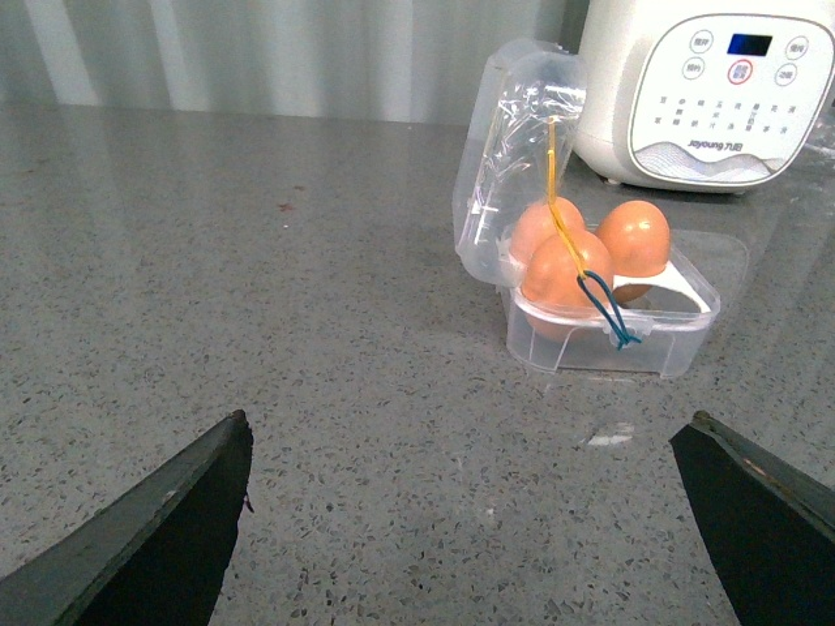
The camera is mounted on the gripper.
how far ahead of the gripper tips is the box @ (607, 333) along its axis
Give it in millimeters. Roughly 124 millimeters
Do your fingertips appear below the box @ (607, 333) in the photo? Yes
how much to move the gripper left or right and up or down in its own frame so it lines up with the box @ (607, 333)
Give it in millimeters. Right: 78 millimeters and down: 54 millimeters
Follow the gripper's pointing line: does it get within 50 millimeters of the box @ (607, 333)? No
